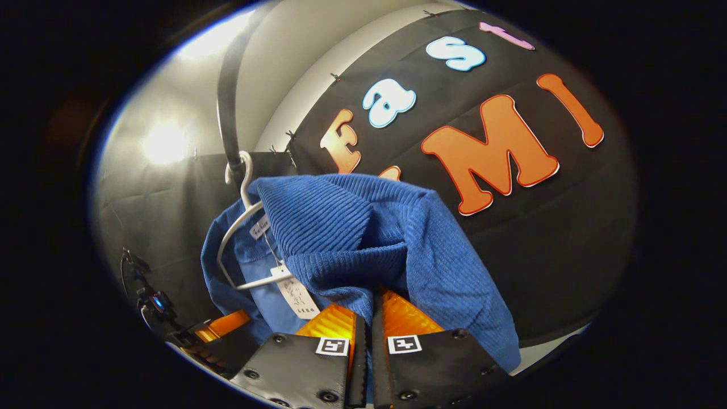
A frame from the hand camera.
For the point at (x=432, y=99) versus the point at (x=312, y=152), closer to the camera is the point at (x=432, y=99).
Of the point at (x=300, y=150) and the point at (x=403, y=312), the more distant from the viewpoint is the point at (x=300, y=150).
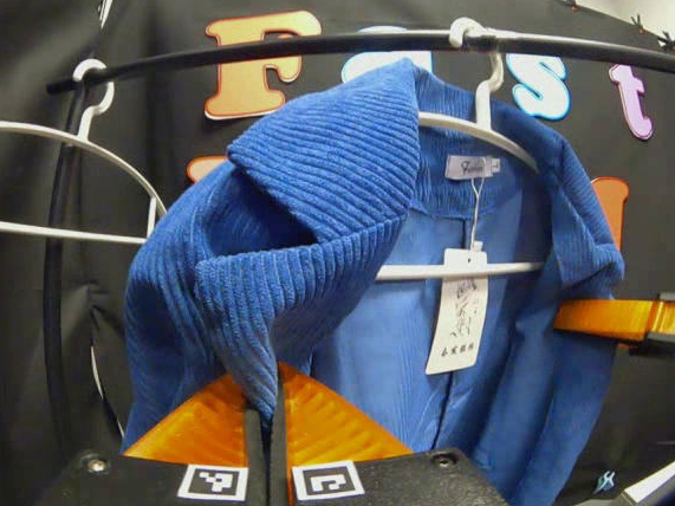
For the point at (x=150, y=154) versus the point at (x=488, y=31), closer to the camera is the point at (x=488, y=31).
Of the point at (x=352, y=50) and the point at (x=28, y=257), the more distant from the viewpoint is the point at (x=28, y=257).
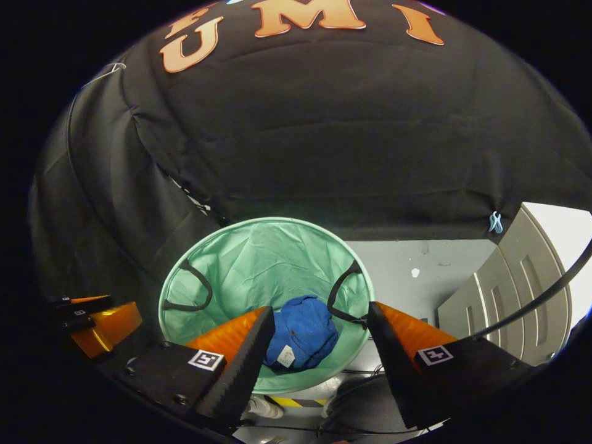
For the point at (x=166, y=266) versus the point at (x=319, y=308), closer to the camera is the point at (x=319, y=308).
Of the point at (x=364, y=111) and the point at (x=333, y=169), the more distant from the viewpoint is the point at (x=333, y=169).
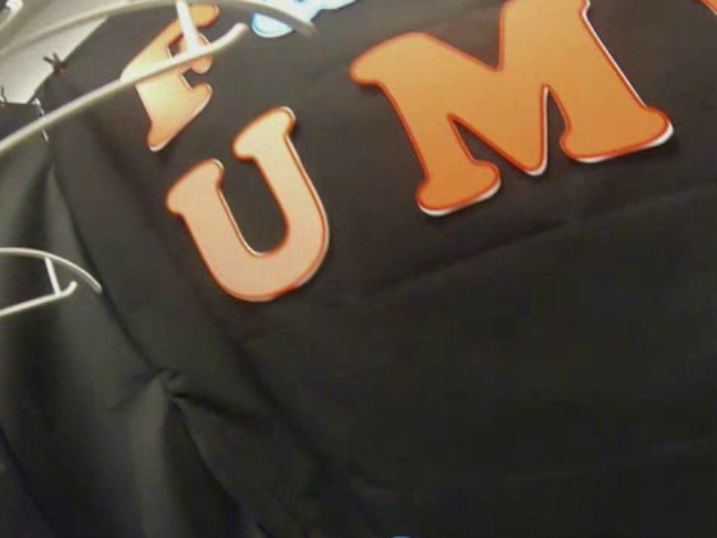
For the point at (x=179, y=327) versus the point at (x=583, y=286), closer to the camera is the point at (x=583, y=286).
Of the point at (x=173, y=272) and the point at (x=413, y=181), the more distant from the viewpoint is the point at (x=173, y=272).
